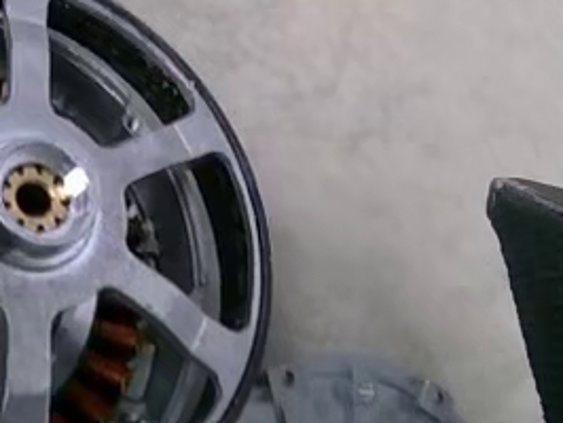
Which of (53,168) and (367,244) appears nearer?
(53,168)

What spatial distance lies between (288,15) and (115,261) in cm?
9.8

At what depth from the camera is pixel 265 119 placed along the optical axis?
0.187 metres

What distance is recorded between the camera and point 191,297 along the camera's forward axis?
0.452 feet

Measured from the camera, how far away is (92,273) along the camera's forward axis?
0.402 ft

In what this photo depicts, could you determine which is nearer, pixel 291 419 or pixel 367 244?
pixel 291 419

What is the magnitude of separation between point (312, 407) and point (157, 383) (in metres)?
0.028

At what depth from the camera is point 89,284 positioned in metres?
0.122

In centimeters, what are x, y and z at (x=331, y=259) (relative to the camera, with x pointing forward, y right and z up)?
(18.0, 1.0, -1.0)

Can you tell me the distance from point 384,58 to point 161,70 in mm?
81

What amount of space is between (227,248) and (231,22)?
7.0 centimetres

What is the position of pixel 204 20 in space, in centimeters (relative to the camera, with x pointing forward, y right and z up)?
(19.1, -1.8, 4.4)

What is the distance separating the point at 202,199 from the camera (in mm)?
146

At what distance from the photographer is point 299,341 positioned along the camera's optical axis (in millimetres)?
170

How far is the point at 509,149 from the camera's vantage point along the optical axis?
0.216 meters

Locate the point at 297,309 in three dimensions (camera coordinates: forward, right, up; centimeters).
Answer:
(17.2, 0.3, -1.9)

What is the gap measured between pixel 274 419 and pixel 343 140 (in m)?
0.073

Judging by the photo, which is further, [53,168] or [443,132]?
[443,132]

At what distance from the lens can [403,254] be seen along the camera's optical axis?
0.190 meters

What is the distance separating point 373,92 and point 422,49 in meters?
0.022

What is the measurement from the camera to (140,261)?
5.06 inches
